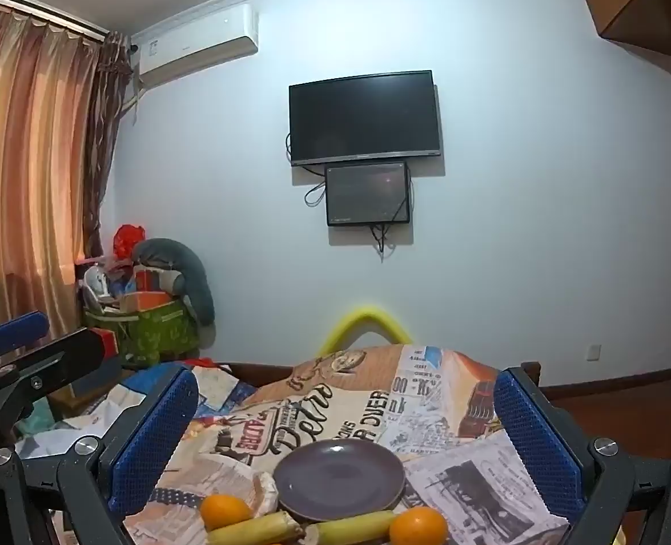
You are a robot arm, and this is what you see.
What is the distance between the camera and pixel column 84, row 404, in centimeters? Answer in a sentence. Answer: The camera is separated from pixel column 84, row 404 by 93.8 centimeters.
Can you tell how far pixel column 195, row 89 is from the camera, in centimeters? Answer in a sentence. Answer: The estimated depth of pixel column 195, row 89 from the camera is 186.0 centimeters.
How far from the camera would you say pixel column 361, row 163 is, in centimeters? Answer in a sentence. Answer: From the lens, pixel column 361, row 163 is about 162.7 centimeters away.
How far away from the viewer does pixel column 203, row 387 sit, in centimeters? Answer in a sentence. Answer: The estimated depth of pixel column 203, row 387 from the camera is 115.4 centimeters.
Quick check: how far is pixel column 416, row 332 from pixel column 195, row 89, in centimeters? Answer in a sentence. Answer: The direct distance between pixel column 416, row 332 and pixel column 195, row 89 works out to 192.1 centimeters.
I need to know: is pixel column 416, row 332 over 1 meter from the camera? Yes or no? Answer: yes
